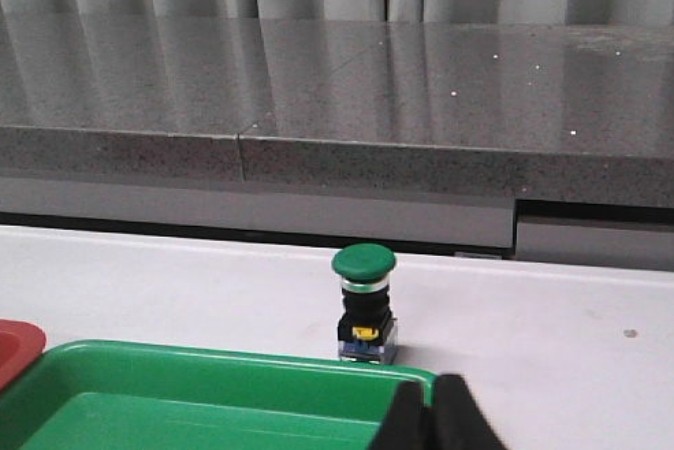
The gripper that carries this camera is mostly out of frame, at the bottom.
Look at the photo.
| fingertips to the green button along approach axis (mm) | 269 |
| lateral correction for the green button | left |
